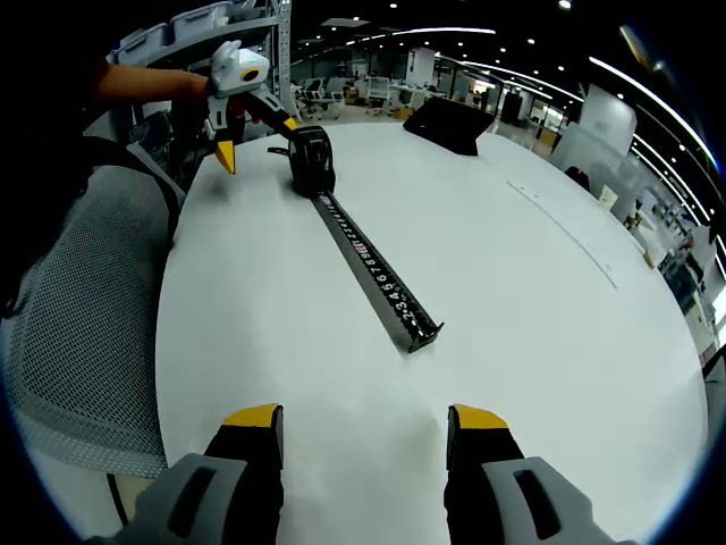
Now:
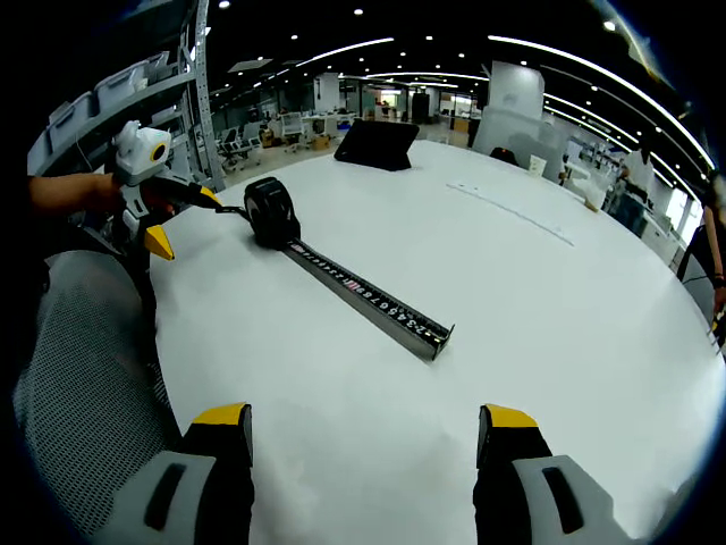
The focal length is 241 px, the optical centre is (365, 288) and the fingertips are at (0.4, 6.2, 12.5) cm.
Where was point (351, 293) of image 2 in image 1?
[356, 256]
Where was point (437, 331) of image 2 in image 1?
[423, 324]
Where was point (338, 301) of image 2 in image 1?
[342, 262]
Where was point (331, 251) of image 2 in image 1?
[358, 211]
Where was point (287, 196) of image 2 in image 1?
[328, 148]
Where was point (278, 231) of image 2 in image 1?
[311, 179]
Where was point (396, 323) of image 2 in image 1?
[385, 300]
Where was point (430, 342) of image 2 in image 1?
[411, 332]
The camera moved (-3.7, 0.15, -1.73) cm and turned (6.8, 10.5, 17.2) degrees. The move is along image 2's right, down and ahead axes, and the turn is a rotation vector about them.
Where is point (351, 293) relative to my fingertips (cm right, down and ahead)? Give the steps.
In image 1: (356, 256)
Lens distortion: small
Corrected for the turn = (356, 256) rotated by (-6.8, -10.5, -17.2) degrees = (307, 295)
Parallax in x = 307 - 351 = -44 px
Pixels from centre = 307 - 365 = -58 px
Depth = (focal length * move right - pixels from centre * move ahead) / parallax = (241 * (-3.7) - (-58) * (-1.73)) / (-44) = (-891.7 - 100.34) / (-44) = -992.04 / (-44) = 22.5 cm
Right of the camera = (x - centre x) * depth / focal length = (351 - 365) * 22.5 / 241 = -1.3 cm
Down from the camera = (y - centre y) * depth / focal length = (293 - 288) * 22.5 / 241 = 0.5 cm
From the fingertips = (right, down, depth) - fingertips = (-1.3, 0.5, 22.5) - (0.4, 6.2, 12.5) = (-1.7, -5.7, 10.0) cm
If I closed now, would that point be between the fingertips? no
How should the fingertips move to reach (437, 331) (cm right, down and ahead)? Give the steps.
In image 1: (423, 324)
Lens distortion: small
Corrected for the turn = (423, 324) rotated by (-6.8, -10.5, -17.2) degrees = (391, 340)
Parallax in x = 391 - 437 = -46 px
Pixels from centre = 391 - 365 = 26 px
Depth = (focal length * move right - pixels from centre * move ahead) / parallax = (241 * (-3.7) - 26 * (-1.73)) / (-46) = (-891.7 - (-44.98)) / (-46) = -846.72 / (-46) = 18.4 cm
Right of the camera ≈ 5.7 cm
Down from the camera ≈ 3.5 cm
From the fingertips = (right, down, depth) - fingertips = (5.7, 3.5, 18.4) - (0.4, 6.2, 12.5) = (5.3, -2.7, 5.9) cm
If I closed now, would that point be between the fingertips? no
